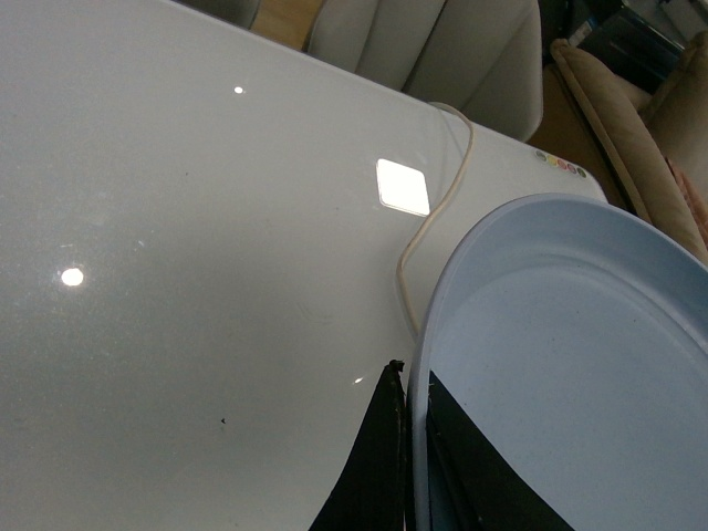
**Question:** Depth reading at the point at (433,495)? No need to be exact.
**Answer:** 8 centimeters

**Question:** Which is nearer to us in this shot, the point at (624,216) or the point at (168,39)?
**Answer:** the point at (624,216)

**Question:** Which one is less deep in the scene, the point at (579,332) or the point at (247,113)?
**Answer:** the point at (579,332)

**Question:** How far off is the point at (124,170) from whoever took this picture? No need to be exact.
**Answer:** 39 centimeters

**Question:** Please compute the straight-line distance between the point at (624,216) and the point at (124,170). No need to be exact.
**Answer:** 39 centimeters

